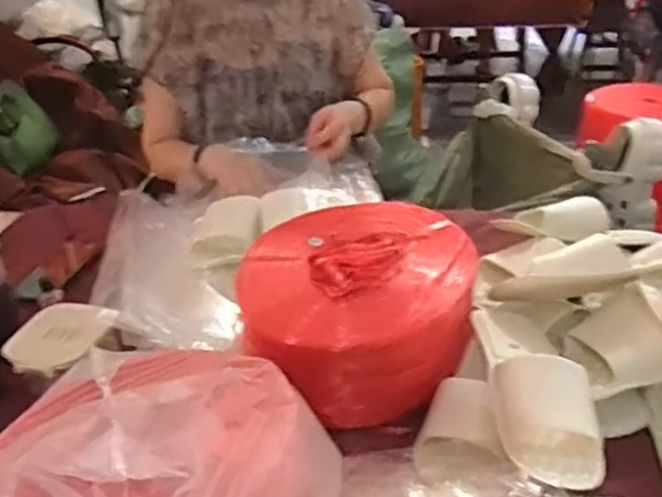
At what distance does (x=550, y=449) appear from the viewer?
62.3cm

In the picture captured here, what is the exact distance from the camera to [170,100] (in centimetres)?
120.5

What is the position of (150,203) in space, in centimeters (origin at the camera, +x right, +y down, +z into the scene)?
(-27.1, -6.7, 103.4)

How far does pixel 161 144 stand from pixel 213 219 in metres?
0.264

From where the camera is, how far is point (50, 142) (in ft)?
6.522

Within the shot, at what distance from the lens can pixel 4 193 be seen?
165.4 centimetres

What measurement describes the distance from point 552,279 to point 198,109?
2.348 feet

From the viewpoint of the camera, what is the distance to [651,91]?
130.8 centimetres

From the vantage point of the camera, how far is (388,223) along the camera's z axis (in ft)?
2.773

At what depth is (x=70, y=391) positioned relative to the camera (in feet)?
2.114

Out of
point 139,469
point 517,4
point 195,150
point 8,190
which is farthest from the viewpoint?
point 517,4

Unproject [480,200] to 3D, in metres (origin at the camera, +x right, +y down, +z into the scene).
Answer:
(0.322, -0.104, 1.485)

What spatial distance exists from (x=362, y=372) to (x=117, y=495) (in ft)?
1.029

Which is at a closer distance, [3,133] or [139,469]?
[139,469]

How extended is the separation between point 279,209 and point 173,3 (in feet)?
1.428

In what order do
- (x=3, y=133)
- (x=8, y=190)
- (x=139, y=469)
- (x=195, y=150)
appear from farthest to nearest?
(x=3, y=133)
(x=8, y=190)
(x=195, y=150)
(x=139, y=469)

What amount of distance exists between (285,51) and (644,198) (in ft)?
2.190

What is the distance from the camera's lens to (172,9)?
115.6cm

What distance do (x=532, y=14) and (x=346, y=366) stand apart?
2170 mm

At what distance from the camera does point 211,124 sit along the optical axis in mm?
1221

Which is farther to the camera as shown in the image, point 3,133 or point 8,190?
point 3,133

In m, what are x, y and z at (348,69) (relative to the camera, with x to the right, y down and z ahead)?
(0.032, -0.326, 1.260)

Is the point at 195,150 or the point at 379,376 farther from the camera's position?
the point at 195,150
